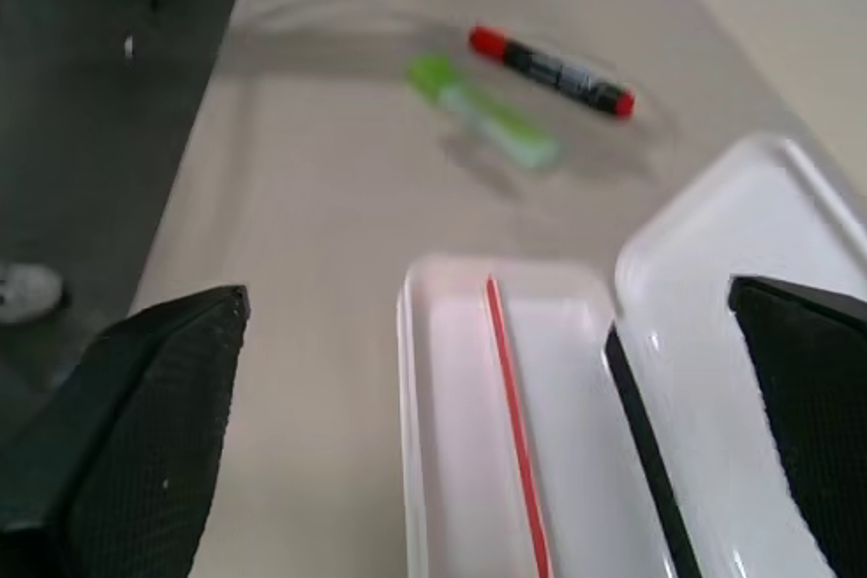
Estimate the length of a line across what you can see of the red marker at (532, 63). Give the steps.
Real size ≈ 12.5 cm
Edge pixels: (470, 34), (631, 109)
Apparent size = √((631 − 470)² + (109 − 34)²) = 178 px
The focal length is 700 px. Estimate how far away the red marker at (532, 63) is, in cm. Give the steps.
Depth = focal length × real size ÷ apparent size = 700 × 12.5 ÷ 178 = 49.2 cm
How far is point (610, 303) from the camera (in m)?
0.316
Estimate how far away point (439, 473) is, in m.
0.247
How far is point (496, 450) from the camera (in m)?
0.255
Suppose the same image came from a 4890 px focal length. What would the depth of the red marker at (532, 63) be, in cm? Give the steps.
Depth = focal length × real size ÷ apparent size = 4890 × 12.5 ÷ 178 = 343.4 cm
